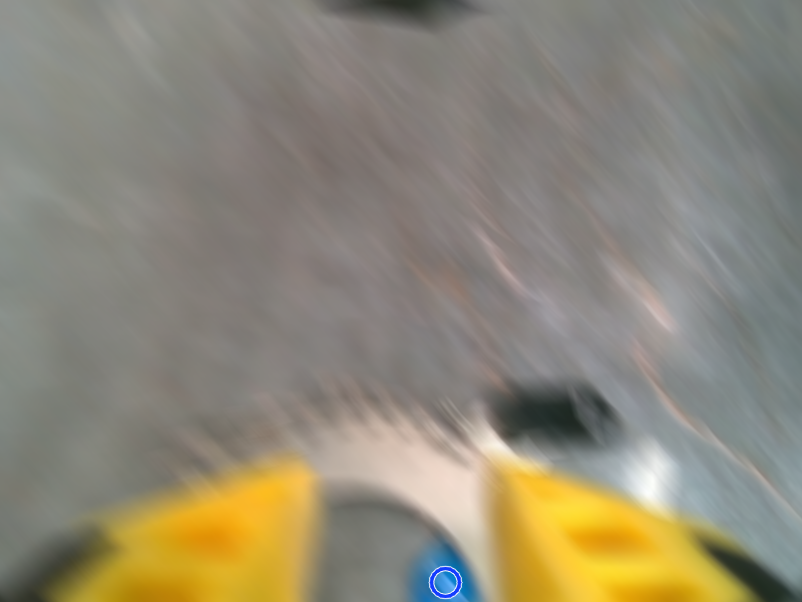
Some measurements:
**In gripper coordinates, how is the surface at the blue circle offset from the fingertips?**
1.5 cm to the right, 8.3 cm down and 3.7 cm forward

